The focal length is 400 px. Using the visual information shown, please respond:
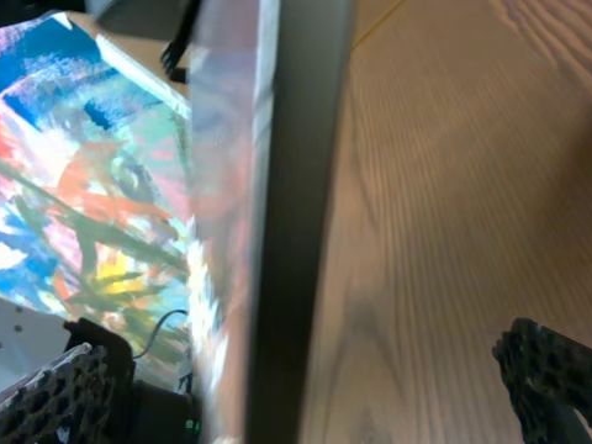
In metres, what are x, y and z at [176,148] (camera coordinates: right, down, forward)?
(-0.256, -0.158, 0.853)

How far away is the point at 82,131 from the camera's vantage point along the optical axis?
0.84m

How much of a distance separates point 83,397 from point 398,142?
0.38 m

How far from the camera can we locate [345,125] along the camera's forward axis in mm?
539

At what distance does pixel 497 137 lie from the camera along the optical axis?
1.031 ft

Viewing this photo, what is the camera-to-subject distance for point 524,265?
0.24 metres

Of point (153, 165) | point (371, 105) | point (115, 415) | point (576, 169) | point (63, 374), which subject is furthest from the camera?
point (153, 165)

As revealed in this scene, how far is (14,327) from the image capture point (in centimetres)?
28.9

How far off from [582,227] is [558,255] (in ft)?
0.07

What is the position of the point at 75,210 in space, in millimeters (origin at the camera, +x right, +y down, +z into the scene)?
(-556, -30, 995)

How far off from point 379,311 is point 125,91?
0.69 meters

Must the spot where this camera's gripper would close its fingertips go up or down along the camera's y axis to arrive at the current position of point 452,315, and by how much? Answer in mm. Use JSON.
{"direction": "down", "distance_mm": 26}

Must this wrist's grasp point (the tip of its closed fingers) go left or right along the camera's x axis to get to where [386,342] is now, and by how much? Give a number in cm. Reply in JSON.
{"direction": "right", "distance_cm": 6.7}

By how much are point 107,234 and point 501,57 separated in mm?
992

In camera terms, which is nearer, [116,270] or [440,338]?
[440,338]

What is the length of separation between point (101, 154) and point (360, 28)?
0.60 m

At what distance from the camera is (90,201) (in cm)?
97.2

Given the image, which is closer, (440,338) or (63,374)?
(63,374)

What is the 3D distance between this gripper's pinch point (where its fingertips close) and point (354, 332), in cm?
23.6

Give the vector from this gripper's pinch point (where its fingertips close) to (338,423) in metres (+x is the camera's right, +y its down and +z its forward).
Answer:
(0.032, 0.109, 0.189)

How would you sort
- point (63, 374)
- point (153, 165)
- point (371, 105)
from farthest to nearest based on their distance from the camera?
point (153, 165) → point (371, 105) → point (63, 374)

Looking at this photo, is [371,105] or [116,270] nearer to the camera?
[371,105]

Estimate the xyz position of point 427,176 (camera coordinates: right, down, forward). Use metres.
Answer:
(0.115, -0.040, 0.354)

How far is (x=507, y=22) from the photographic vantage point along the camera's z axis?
38.3 centimetres

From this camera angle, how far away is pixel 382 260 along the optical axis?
339mm

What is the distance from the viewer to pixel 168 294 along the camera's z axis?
48.28 inches

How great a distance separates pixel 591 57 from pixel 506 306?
19.4 centimetres
